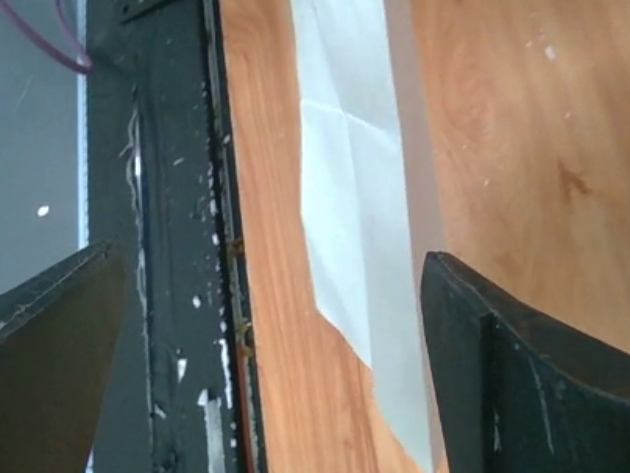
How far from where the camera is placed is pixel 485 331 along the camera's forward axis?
0.10 m

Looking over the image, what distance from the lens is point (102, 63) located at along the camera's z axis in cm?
54.3

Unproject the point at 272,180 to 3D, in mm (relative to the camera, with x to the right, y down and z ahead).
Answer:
(-29, -37, 439)

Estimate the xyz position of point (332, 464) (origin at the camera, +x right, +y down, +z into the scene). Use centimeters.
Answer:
(1.0, 12.5, 38.0)

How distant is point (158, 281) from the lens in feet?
1.54

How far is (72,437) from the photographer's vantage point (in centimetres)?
11.9

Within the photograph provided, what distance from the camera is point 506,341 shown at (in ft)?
0.30

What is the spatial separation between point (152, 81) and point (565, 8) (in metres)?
0.30

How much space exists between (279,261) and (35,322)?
1.060ft

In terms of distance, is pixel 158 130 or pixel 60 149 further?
pixel 60 149

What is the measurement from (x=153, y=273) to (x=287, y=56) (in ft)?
0.58

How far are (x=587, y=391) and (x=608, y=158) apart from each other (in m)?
0.30

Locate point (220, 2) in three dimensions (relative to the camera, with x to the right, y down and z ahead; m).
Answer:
(-0.072, -0.179, 0.497)

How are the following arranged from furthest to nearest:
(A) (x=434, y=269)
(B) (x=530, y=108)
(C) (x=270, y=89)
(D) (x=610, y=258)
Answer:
(C) (x=270, y=89) > (B) (x=530, y=108) > (D) (x=610, y=258) > (A) (x=434, y=269)

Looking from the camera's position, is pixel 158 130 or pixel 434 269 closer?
pixel 434 269

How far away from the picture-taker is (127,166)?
0.51 meters

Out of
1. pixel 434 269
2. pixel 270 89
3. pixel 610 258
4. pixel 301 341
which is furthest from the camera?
pixel 270 89

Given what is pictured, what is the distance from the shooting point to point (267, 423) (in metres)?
0.41

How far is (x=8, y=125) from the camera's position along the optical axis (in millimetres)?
591

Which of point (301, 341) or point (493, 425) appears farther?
point (301, 341)

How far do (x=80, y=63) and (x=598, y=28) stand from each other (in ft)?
1.34

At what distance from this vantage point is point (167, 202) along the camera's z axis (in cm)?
48.0
